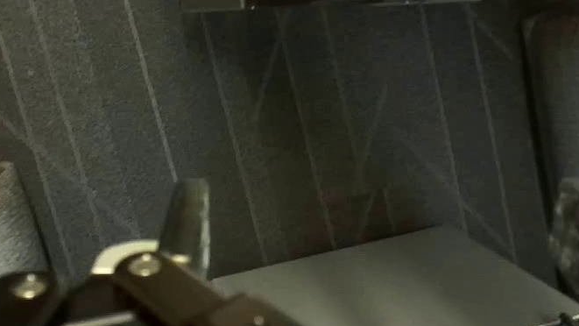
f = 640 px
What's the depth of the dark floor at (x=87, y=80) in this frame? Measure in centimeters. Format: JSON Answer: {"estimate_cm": 134.8}
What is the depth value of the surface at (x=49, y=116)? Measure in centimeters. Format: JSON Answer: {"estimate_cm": 134.5}
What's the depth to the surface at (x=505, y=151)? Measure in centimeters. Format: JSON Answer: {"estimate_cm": 156.8}
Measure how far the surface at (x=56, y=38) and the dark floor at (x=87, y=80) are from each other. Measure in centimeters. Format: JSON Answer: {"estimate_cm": 10.7}
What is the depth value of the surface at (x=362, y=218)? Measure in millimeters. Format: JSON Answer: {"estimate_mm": 1523}
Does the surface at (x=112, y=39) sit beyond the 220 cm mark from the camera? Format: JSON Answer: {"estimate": false}
